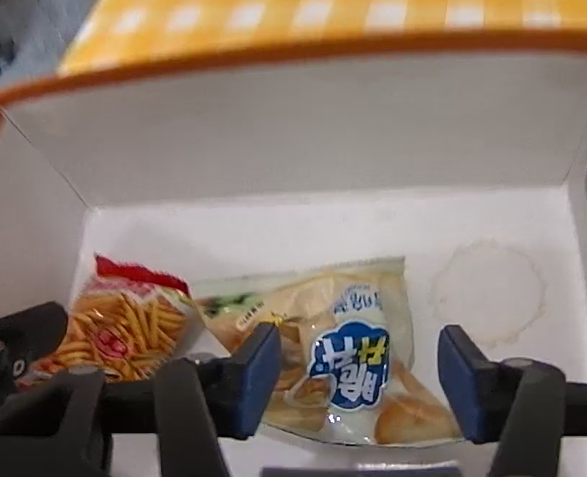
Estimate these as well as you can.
1. Quick sanity check: the spot at pixel x=398, y=126 more than 48 centimetres out from the camera? Reply YES or NO.
NO
2. How far away does the spot at pixel x=302, y=402 sit from the point where this was shot (cm)?
19.5
3. Give a pixel on the box, and its distance along the optical axis in cm.
x=297, y=127, 24.0 centimetres
4. Where in the image can you see a red bag?
x=128, y=325
